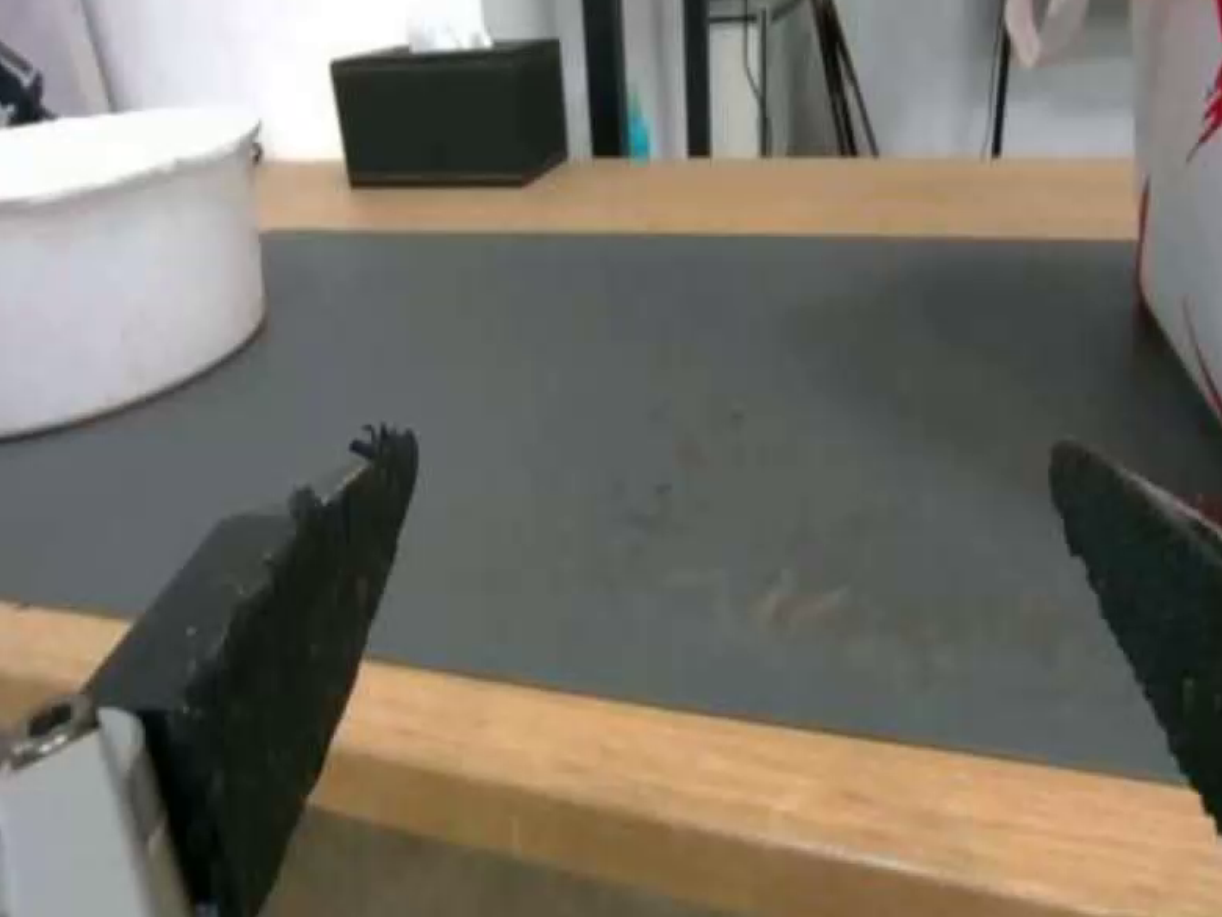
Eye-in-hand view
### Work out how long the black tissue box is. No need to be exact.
~22 cm

